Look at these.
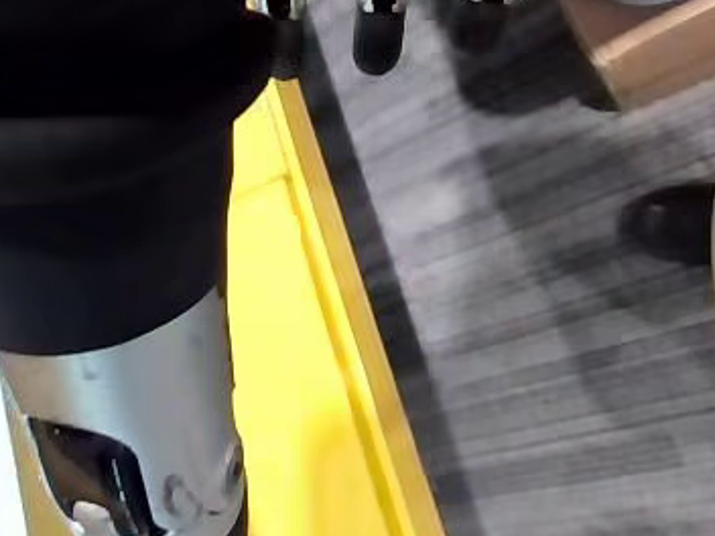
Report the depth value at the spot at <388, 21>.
Close to 17.1 centimeters.
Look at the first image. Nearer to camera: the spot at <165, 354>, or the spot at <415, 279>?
the spot at <165, 354>
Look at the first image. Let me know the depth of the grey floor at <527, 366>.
63.4 centimeters.
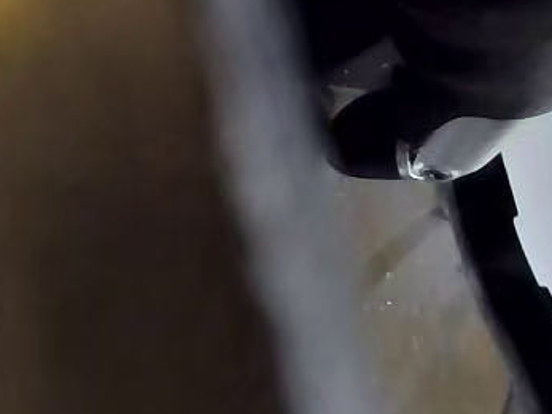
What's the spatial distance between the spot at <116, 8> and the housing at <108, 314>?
I'd say 4.4 centimeters.
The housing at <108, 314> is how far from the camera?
That's 6.9 centimeters.
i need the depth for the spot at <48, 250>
7.8 centimeters, roughly.
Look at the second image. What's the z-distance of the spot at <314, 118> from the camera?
Somewhere near 7.8 centimeters.
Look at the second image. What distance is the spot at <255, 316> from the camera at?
That's 4.6 centimeters.
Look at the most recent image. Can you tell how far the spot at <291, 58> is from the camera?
Approximately 7.9 centimeters.
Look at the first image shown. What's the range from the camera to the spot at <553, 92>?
Maybe 60.8 centimeters.
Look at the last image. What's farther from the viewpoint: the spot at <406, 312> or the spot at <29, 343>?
The spot at <406, 312>, I'd say.
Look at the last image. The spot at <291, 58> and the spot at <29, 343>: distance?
6.5 centimeters or so.
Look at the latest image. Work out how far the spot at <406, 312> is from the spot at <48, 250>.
About 7.1 centimeters apart.
